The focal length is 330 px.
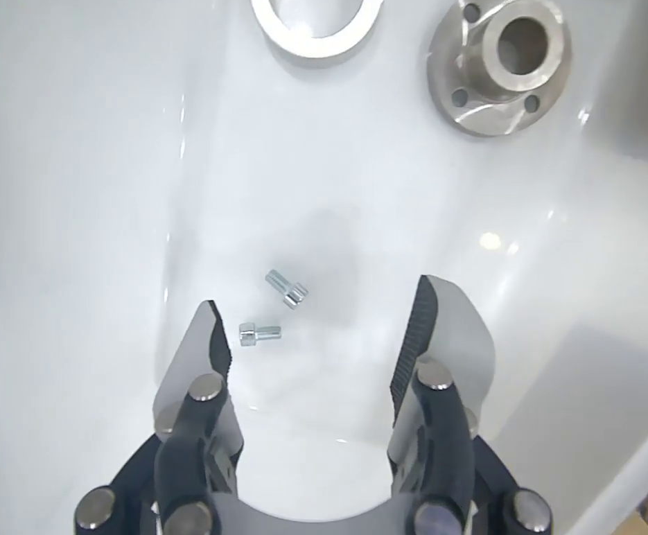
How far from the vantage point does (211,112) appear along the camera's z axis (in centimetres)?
15.6

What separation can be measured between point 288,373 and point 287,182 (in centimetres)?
11.2

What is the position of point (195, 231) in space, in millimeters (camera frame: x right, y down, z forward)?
(-68, -17, 174)

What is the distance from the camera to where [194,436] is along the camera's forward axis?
73 mm

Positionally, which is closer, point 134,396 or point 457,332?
point 457,332

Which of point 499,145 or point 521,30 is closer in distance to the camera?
point 521,30

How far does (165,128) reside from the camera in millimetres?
158

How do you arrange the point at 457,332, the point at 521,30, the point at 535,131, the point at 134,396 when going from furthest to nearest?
the point at 134,396
the point at 535,131
the point at 521,30
the point at 457,332

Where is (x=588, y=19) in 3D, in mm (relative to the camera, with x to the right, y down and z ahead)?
(113, -106, 136)

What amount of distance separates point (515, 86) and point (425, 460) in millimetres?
141

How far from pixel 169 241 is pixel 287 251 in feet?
0.203

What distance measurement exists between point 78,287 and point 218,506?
17.3cm

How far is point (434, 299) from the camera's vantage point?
0.104 metres

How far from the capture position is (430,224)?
0.171 m

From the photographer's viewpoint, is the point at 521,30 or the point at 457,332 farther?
the point at 521,30

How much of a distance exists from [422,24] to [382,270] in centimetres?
11.4

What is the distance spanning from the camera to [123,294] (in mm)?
184

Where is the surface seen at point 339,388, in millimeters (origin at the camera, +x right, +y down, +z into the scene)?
(8, 76, 204)

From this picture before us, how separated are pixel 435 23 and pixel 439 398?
153 millimetres

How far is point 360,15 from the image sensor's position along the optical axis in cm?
13.5

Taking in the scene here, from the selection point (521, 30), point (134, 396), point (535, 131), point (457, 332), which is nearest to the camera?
point (457, 332)

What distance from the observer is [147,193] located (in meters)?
0.168

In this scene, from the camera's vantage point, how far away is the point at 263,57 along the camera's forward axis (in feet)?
0.484
